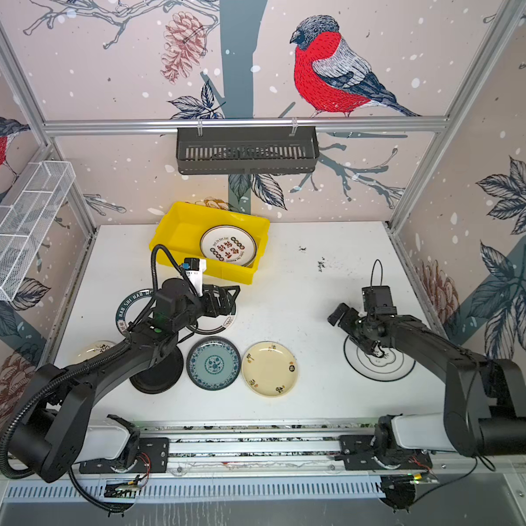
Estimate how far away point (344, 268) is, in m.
1.119
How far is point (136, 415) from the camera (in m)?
0.819
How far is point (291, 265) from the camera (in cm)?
112.2
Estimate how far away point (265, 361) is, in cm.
89.5
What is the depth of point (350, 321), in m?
0.843
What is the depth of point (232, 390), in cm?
84.1
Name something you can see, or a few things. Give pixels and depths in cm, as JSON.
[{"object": "teal patterned round plate", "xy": [214, 363], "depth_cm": 89.0}, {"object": "cream floral round plate", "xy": [270, 367], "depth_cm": 87.5}]
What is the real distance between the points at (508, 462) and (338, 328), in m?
0.461
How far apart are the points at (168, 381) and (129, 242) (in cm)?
58.8
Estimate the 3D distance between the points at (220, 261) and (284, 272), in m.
0.226
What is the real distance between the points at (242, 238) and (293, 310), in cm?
33.0
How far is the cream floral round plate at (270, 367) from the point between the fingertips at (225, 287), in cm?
25.7
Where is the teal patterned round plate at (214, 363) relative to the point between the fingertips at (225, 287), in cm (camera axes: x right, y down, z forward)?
-3.3, 21.8, 4.6
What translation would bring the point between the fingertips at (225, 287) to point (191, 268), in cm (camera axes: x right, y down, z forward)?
-8.0, -5.5, -9.2
